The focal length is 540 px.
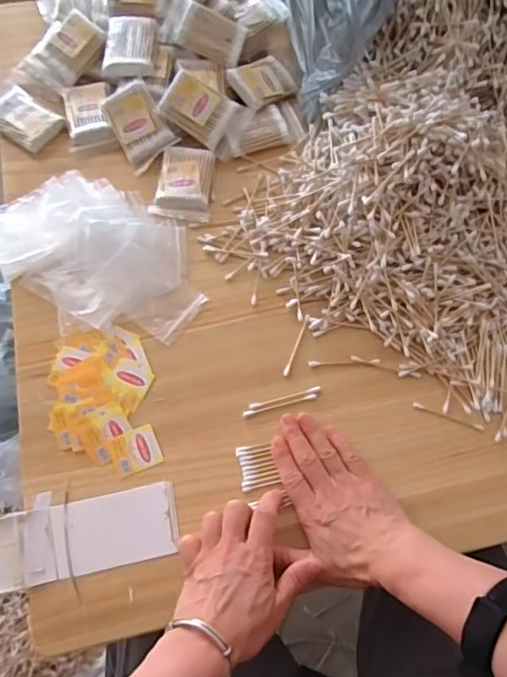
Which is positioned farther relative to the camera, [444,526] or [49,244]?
[49,244]

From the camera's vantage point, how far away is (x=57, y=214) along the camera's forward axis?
0.571 meters

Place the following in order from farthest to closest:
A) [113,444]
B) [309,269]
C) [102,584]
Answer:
[309,269]
[113,444]
[102,584]

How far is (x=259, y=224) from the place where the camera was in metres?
0.574

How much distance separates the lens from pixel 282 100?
64.1 centimetres

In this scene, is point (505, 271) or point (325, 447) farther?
point (505, 271)

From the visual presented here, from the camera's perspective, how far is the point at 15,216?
0.571 meters

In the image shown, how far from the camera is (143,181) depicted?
61.6 centimetres

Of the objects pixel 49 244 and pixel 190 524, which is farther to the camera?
pixel 49 244

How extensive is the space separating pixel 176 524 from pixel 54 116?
1.503 feet

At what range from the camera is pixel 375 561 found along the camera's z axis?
1.317 feet

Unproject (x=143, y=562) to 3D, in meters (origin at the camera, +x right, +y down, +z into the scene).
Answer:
(-0.091, 0.190, 0.453)

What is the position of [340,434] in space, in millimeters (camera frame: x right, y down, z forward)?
(79, 88, 478)

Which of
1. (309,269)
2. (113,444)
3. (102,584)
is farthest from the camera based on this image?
(309,269)

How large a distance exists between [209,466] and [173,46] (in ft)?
1.519

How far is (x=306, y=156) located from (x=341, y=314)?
0.183 meters

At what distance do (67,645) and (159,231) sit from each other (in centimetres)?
38.5

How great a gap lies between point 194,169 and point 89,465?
0.322 meters

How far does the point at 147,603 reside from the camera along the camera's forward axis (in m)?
0.441

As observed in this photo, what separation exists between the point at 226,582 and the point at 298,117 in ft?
1.629

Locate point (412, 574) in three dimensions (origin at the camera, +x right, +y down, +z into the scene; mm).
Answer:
(117, 173, 375)

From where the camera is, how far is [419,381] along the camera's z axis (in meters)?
0.506

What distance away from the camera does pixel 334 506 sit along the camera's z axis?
43.8cm
